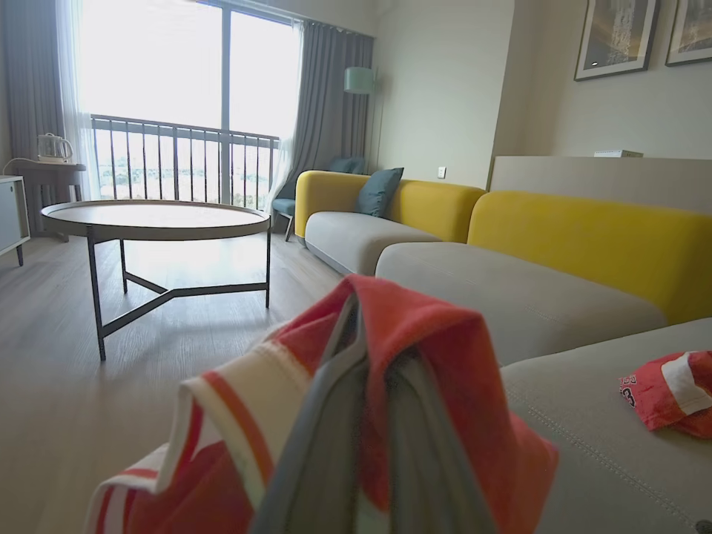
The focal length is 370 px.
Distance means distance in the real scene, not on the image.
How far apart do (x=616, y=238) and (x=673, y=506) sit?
3.469 feet

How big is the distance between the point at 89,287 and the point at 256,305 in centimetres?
80.5

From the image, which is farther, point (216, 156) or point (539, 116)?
point (216, 156)

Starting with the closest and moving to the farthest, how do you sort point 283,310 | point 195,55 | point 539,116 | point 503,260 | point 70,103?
1. point 503,260
2. point 283,310
3. point 539,116
4. point 70,103
5. point 195,55

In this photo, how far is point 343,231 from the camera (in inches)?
82.92

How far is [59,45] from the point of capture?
7.799ft

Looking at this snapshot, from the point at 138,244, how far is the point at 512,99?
256.3 cm

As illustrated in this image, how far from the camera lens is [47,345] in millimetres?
1277

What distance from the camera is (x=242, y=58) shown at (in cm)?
304.0

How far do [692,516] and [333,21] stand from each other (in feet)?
11.726

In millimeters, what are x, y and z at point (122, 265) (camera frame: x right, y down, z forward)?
(-1073, -11, 1729)

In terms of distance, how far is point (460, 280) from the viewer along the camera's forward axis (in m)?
1.242

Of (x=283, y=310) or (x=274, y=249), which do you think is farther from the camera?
(x=274, y=249)

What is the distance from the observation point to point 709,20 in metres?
1.273

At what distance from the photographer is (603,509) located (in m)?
0.441

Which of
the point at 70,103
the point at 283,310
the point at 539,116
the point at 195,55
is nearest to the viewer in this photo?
the point at 283,310

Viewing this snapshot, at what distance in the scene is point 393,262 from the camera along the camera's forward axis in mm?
1635

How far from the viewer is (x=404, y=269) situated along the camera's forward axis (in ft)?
5.096

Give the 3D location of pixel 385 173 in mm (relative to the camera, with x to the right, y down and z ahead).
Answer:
(205, -657, 2501)

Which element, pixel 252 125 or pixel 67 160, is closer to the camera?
pixel 67 160

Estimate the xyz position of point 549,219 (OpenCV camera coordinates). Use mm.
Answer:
(809, -201, 1440)

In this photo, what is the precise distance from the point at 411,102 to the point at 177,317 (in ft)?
7.295

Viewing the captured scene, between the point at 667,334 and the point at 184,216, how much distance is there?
1488mm
